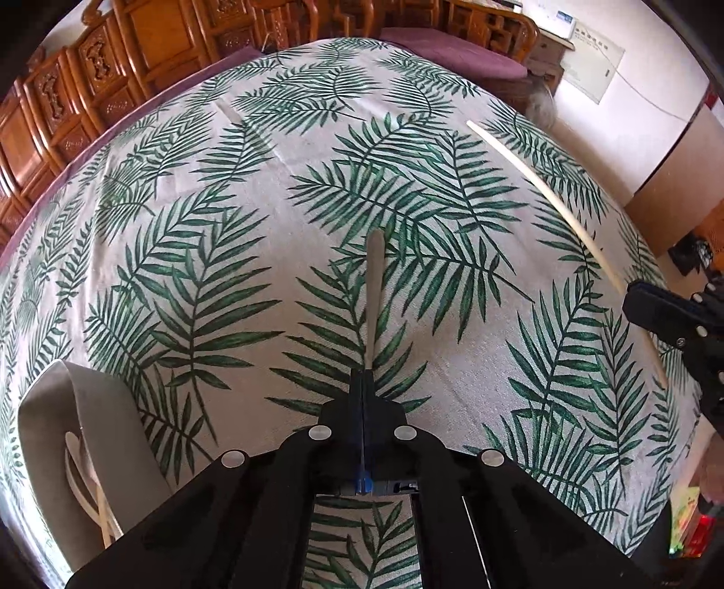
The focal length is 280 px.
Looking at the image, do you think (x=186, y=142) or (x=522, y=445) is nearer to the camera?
(x=522, y=445)

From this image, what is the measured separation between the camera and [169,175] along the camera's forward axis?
7.76 inches

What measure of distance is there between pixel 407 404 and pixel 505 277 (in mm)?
100

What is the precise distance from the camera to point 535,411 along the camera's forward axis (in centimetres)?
13.0

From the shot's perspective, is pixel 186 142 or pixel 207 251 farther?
pixel 186 142

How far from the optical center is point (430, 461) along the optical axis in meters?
0.07

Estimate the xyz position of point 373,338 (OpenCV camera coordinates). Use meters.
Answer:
(0.007, 0.016, 0.146)

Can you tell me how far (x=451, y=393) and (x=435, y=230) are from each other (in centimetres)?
10.1

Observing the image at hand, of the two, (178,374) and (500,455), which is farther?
(178,374)

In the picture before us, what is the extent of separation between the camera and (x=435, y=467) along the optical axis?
0.06 meters

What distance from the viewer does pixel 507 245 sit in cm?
16.9

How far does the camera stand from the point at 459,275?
160 millimetres

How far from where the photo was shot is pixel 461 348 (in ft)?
0.47

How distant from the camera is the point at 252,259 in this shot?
0.16 m

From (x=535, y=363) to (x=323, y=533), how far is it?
0.15 metres

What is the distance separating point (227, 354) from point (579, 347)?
22.1cm

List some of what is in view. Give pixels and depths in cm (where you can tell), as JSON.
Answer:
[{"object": "chopstick", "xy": [556, 204], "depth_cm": 18.5}, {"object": "metal spoon", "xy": [374, 290], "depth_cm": 15.6}, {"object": "grey open container", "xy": [104, 417]}]

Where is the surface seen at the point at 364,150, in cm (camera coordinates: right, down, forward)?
(0.2, -12.8, 19.9)
